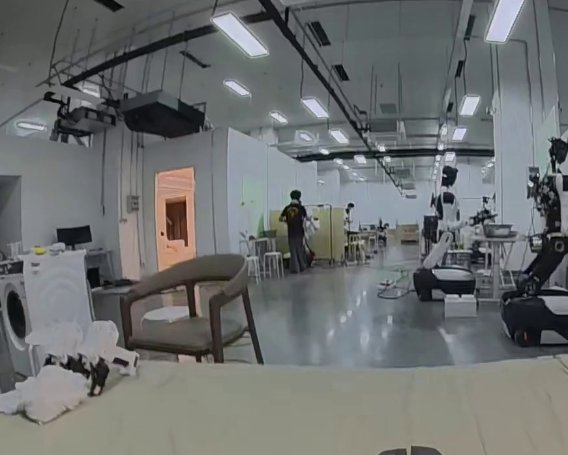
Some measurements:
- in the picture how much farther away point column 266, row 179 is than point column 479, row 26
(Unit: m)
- Roughly 2.85 metres.
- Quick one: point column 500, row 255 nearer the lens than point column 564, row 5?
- Yes
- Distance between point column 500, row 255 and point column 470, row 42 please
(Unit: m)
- 4.34 metres
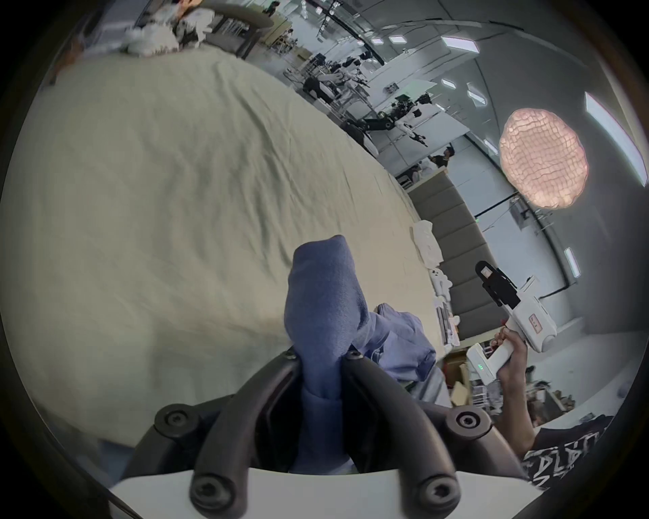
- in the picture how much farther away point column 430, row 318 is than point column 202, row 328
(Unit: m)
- Roughly 0.44 metres.
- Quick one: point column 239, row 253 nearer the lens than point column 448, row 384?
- Yes
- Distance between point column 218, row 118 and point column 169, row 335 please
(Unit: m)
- 0.36 metres
